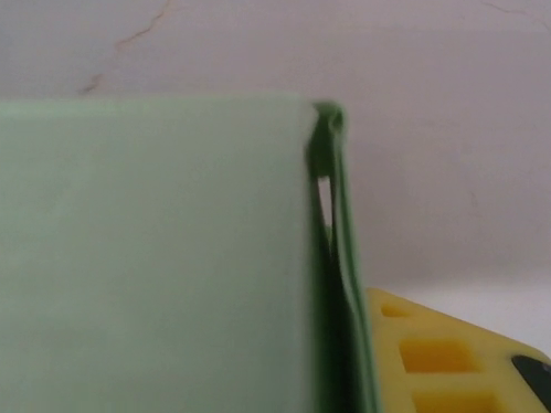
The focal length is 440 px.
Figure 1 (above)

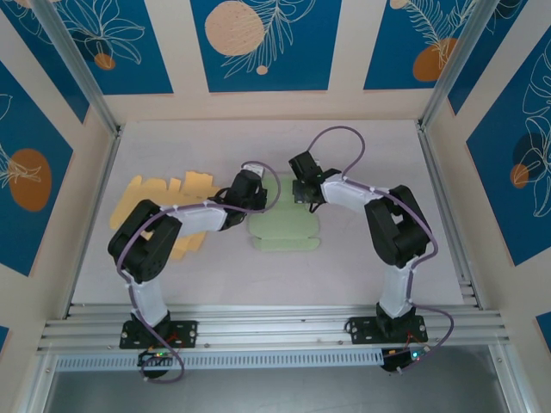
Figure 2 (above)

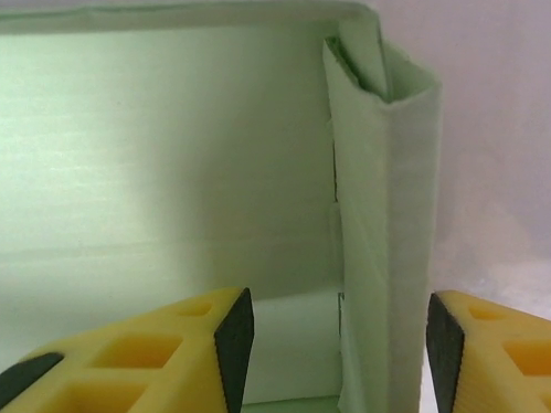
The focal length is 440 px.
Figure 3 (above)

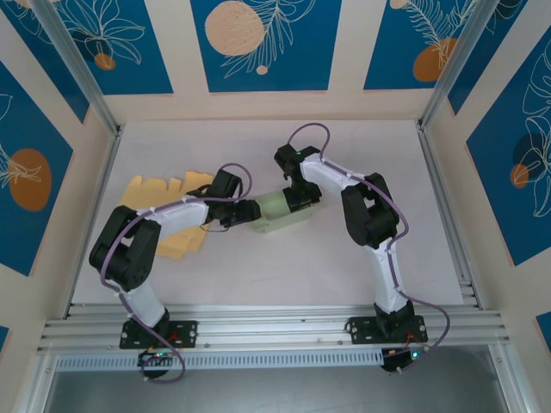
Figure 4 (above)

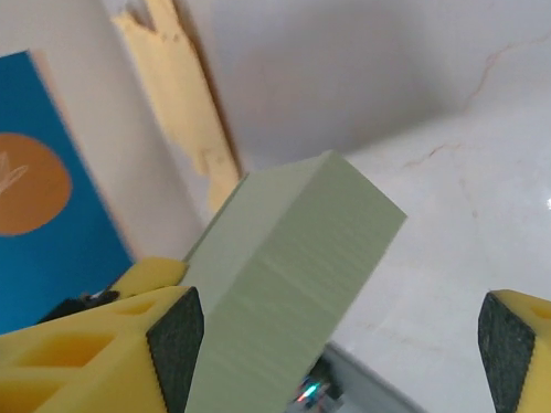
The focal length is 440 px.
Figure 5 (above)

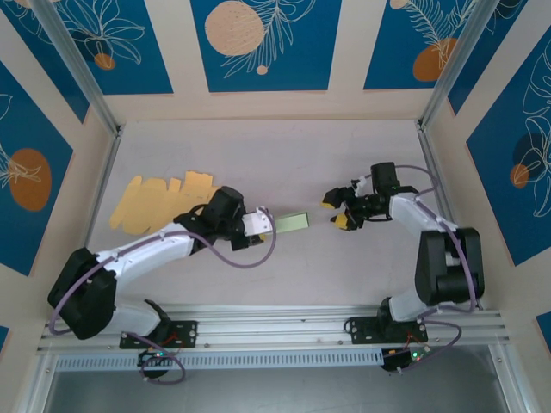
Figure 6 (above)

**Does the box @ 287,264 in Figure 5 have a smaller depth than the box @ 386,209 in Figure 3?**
No

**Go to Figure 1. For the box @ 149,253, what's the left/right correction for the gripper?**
0.058 m to the left

